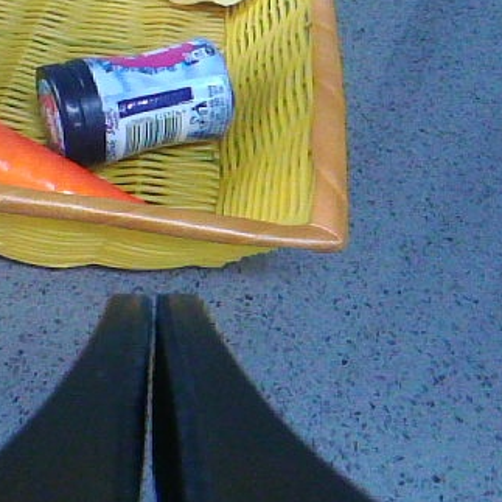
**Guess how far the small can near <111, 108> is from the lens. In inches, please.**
about 12.7 inches

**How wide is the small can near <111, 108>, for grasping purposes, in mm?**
about 41 millimeters

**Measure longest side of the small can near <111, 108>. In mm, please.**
about 83 millimeters

